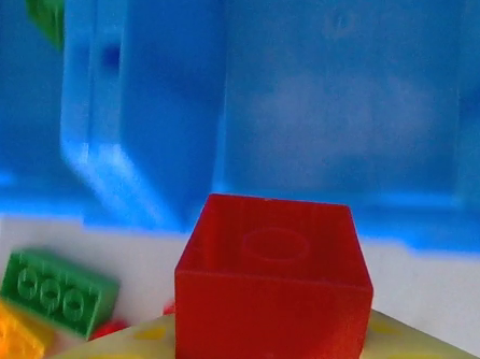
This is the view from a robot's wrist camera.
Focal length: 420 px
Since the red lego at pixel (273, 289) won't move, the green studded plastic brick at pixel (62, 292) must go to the right in the image to meet it.
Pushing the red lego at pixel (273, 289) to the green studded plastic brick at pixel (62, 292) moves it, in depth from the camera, farther
